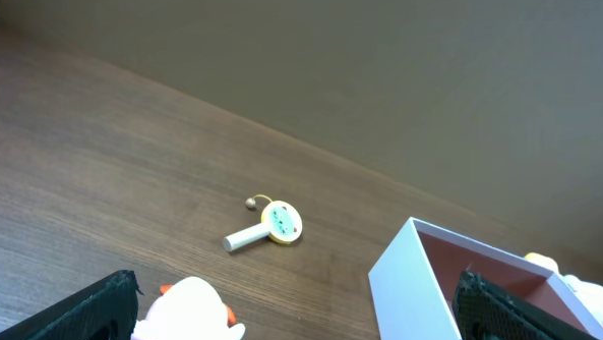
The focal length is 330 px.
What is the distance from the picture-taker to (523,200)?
2.134ft

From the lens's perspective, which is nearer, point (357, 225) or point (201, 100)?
point (357, 225)

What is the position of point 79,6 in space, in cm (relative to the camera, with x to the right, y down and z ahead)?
(-36.7, -27.0, 53.7)

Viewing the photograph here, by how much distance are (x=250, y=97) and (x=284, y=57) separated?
93 mm

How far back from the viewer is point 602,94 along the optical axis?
1.785 ft

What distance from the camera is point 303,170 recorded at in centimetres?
53.1

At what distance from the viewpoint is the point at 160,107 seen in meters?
0.52

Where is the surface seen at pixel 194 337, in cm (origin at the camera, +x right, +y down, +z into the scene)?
(-6.7, 10.5, 20.5)

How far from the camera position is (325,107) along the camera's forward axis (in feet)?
1.93

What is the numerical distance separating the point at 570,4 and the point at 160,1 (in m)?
0.63

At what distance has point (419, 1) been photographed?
499 mm

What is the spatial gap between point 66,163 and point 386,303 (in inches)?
13.94

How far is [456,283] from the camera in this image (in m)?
0.38

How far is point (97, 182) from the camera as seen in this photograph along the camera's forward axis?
0.33 metres

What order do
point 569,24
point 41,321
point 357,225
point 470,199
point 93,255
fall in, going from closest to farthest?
point 41,321
point 93,255
point 357,225
point 569,24
point 470,199

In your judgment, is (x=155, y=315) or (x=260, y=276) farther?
(x=260, y=276)

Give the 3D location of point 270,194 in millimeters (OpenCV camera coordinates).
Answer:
(-40, 33, 436)

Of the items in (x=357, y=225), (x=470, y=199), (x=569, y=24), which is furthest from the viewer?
(x=470, y=199)

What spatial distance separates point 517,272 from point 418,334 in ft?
0.59

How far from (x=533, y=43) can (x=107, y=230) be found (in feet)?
2.08

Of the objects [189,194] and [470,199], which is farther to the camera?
[470,199]

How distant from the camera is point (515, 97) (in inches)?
21.93

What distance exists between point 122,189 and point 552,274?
1.548ft
